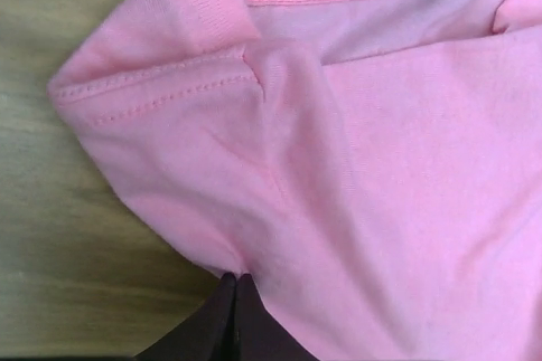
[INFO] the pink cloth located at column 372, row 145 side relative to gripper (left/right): Right
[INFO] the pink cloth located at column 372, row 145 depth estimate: 15 centimetres
